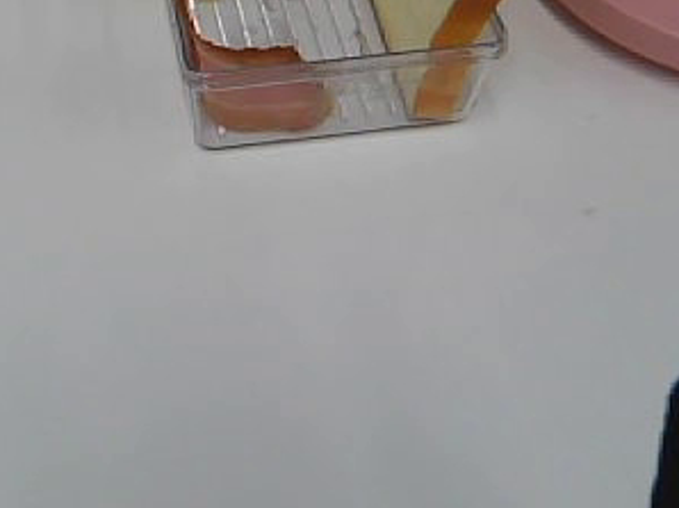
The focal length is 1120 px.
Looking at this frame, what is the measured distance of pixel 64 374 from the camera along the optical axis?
40.5 centimetres

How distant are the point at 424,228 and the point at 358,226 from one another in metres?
0.03

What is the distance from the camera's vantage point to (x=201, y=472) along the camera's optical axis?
0.39 metres

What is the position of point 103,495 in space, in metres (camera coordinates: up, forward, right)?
(-0.081, 0.380, -0.080)

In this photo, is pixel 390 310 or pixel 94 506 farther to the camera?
pixel 390 310

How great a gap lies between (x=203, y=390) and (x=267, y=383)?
23 millimetres

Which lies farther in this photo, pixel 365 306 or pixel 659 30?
pixel 659 30

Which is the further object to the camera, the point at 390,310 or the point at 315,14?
the point at 315,14

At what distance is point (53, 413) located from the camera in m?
0.40

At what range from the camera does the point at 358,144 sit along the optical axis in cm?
48.6

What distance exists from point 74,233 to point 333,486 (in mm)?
144

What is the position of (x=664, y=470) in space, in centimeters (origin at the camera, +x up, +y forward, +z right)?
(-2.3, 12.7, 3.4)

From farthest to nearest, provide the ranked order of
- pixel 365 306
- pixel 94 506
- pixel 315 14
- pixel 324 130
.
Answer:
1. pixel 315 14
2. pixel 324 130
3. pixel 365 306
4. pixel 94 506

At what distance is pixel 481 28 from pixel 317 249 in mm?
111

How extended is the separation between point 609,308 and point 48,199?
225 mm

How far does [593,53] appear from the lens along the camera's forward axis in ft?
1.75

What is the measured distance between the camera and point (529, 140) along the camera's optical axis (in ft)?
1.64

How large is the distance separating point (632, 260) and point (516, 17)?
0.471ft

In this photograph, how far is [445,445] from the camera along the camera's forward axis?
0.41m

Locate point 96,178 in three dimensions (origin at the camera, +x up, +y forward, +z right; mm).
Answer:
(31, 460, -101)

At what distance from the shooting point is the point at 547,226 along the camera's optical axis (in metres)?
0.47

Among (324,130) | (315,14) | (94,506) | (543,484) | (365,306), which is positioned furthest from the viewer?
(315,14)

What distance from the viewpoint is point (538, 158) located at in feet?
1.62
